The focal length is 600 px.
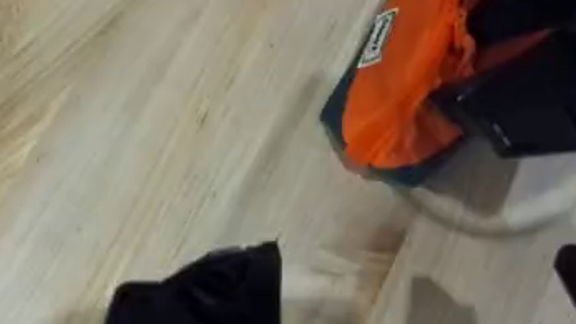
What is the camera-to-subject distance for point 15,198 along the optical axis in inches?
14.24

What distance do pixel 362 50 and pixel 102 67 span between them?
16.9cm

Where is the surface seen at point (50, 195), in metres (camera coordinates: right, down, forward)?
(-0.143, 0.020, 0.364)

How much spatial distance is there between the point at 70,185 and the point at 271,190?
0.401ft

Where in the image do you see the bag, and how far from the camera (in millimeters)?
[412, 67], 314 millimeters

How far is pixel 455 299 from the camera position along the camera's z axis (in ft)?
1.189

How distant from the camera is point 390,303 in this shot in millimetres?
359

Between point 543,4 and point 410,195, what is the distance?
14.0cm

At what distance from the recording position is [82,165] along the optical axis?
371mm

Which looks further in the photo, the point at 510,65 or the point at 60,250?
the point at 60,250

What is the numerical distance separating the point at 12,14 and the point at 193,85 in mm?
126

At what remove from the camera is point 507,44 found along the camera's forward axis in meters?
0.294

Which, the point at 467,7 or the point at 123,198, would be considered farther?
the point at 123,198

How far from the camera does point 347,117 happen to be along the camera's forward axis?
1.173 feet

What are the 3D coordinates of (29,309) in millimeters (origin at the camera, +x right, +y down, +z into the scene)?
(-150, 85, 343)

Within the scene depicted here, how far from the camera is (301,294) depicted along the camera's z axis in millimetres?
356

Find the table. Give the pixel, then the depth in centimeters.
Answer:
(90, 125), 37.9 centimeters

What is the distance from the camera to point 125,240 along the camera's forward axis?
1.178 feet

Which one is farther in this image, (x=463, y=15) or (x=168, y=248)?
(x=168, y=248)
